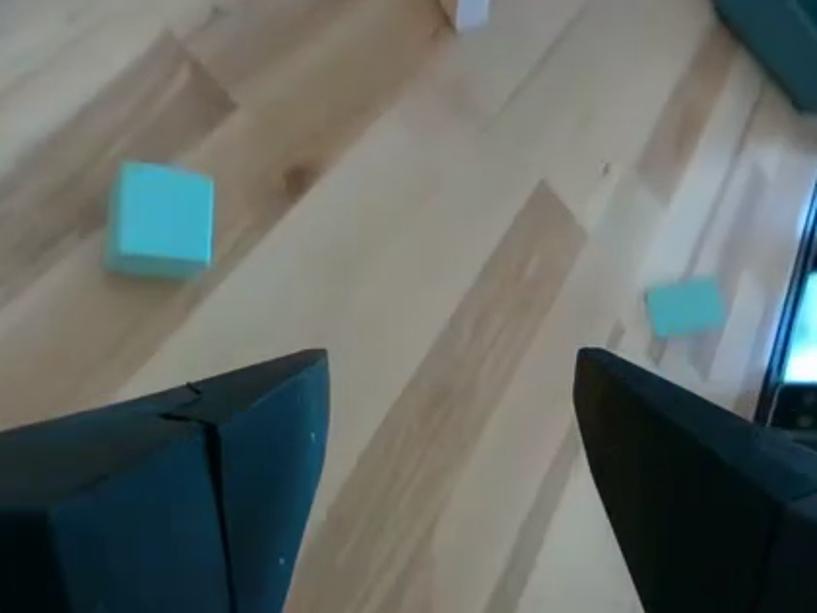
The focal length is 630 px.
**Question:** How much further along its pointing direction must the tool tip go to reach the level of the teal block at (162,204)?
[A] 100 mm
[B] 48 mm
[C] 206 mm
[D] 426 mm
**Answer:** A

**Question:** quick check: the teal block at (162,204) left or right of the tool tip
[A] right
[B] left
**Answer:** B

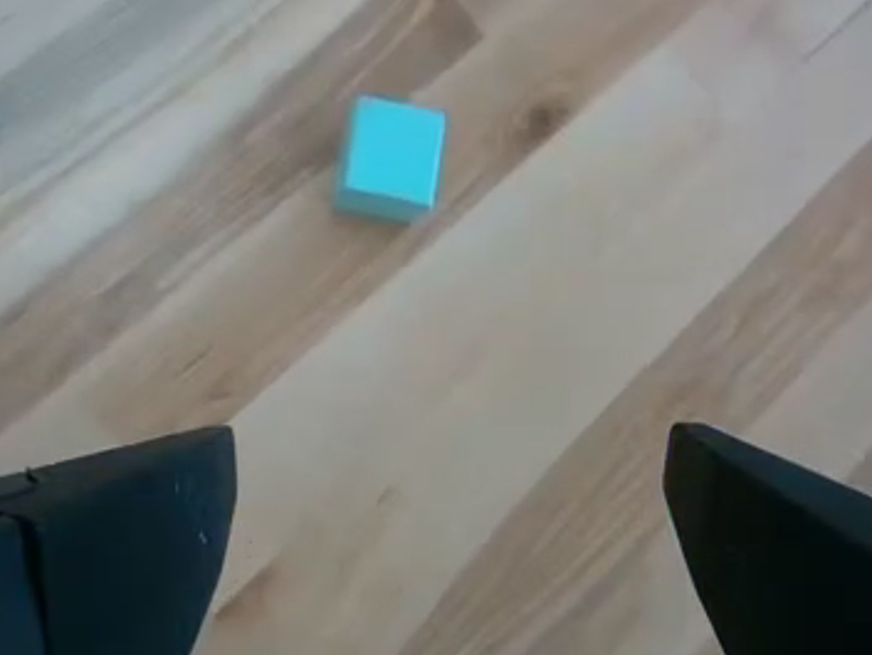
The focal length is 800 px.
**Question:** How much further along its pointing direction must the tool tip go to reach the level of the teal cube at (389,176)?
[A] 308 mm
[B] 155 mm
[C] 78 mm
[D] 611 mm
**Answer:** B

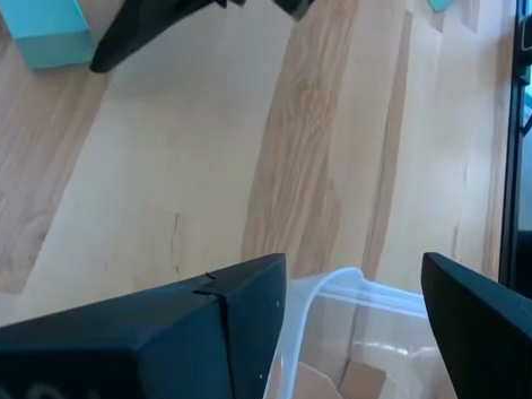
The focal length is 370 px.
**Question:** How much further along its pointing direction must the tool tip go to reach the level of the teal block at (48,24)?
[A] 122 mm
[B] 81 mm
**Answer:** B

